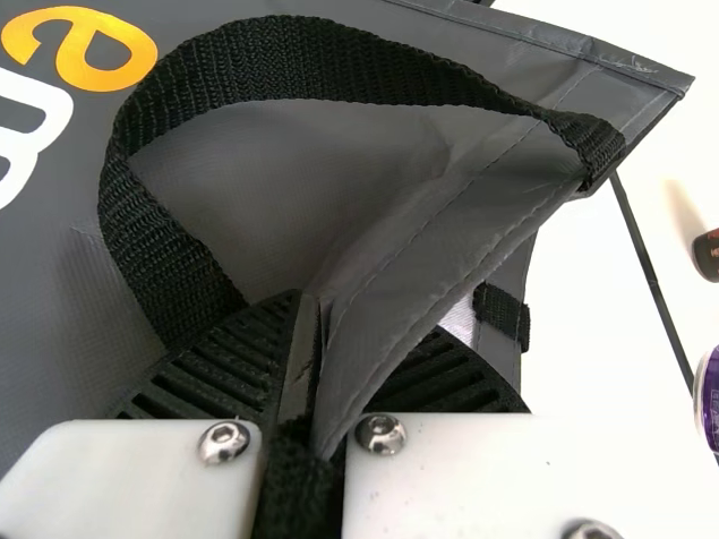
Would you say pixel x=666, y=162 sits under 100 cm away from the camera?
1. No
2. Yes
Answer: 2
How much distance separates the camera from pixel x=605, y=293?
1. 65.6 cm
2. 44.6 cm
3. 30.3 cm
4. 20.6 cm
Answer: 2
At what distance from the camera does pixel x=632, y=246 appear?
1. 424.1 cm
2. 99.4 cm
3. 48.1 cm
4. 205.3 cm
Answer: 3
